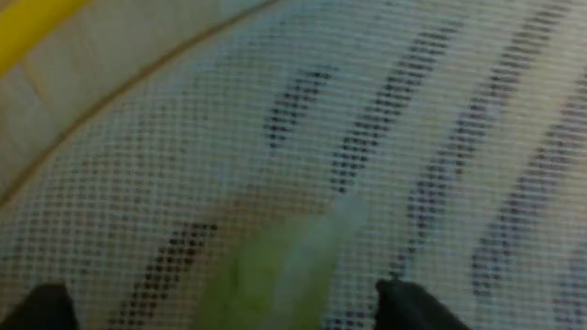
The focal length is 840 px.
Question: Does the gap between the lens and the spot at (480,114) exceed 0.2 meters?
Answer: No.

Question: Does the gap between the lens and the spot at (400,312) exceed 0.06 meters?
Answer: Yes.

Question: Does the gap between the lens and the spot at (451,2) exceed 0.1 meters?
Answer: Yes.

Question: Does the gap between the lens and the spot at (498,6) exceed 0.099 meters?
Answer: Yes.

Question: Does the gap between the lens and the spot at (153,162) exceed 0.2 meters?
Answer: No.

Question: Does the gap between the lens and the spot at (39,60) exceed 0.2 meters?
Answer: No.

